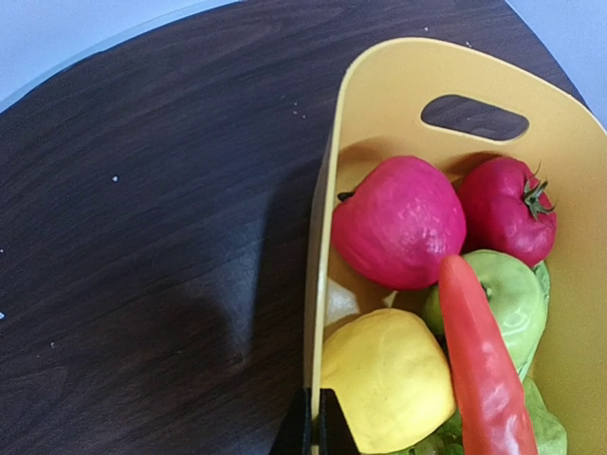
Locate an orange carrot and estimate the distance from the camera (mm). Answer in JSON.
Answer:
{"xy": [484, 371], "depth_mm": 109}

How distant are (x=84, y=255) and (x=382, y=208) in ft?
0.61

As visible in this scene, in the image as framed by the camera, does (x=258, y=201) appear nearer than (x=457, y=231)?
No

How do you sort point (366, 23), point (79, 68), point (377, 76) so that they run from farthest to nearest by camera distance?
point (366, 23) > point (79, 68) > point (377, 76)

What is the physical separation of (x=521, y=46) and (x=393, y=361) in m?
0.47

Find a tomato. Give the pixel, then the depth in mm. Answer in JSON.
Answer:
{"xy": [507, 209], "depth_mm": 168}

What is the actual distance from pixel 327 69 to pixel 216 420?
0.27 metres

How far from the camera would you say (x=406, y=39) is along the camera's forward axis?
4.41 inches

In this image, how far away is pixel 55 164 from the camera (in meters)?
0.18

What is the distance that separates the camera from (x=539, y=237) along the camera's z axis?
6.56 inches

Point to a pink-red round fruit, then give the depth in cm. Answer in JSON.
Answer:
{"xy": [398, 223], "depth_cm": 14.3}

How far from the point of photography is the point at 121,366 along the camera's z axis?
0.541ft

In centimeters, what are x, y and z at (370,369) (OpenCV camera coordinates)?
(2.4, 5.5, 12.3)

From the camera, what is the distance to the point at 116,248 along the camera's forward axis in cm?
18.1

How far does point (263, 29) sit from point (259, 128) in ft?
0.36

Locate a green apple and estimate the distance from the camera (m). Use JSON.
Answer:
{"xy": [503, 295], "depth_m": 0.141}

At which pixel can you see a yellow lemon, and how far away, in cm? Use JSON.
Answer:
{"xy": [384, 380], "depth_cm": 12.0}

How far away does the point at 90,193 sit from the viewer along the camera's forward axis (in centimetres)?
18.4

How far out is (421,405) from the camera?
0.378 feet

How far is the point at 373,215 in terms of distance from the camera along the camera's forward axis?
146 millimetres

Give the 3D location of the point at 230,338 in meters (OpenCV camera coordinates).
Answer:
(-0.049, 0.062, 0.184)
